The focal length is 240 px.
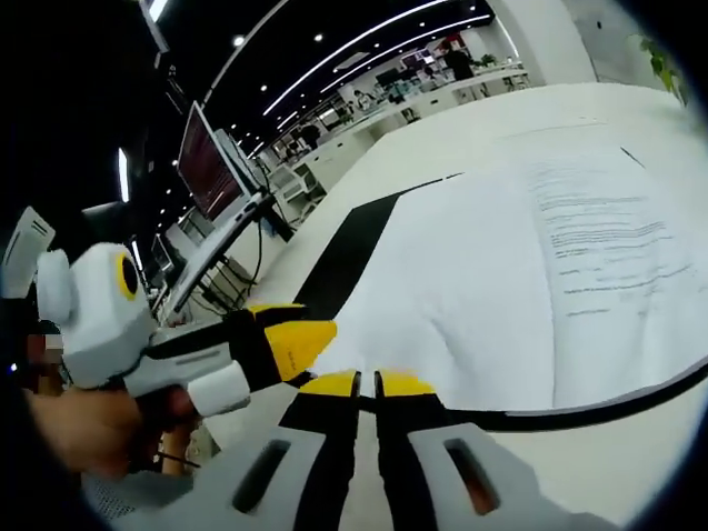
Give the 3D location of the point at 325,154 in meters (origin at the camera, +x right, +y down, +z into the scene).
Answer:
(-0.344, -1.292, 2.520)

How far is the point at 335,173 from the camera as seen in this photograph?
2.62 meters

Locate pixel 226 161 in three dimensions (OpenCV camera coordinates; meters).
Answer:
(-0.234, -0.190, 0.353)

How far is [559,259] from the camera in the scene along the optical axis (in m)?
0.12

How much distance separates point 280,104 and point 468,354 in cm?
621.7

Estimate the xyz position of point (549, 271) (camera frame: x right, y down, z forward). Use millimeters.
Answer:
(134, 3, 120)

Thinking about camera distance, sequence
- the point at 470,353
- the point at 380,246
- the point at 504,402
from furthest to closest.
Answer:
the point at 380,246, the point at 470,353, the point at 504,402

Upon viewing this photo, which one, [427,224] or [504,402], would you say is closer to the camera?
[504,402]

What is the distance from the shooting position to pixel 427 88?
287.5cm

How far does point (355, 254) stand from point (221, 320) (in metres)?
0.19

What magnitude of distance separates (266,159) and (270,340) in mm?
6124

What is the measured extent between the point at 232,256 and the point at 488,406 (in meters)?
2.06

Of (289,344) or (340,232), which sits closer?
(289,344)

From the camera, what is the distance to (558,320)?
0.316ft

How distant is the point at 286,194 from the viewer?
3.16m

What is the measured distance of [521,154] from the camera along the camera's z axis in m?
0.25

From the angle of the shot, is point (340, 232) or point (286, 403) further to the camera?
point (340, 232)

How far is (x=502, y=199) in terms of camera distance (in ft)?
0.66

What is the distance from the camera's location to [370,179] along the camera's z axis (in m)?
0.53

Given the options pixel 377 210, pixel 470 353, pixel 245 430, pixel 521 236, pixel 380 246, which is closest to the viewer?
pixel 470 353

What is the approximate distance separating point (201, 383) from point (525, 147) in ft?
1.48

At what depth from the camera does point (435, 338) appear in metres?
0.15

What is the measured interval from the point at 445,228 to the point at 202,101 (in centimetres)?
416.0
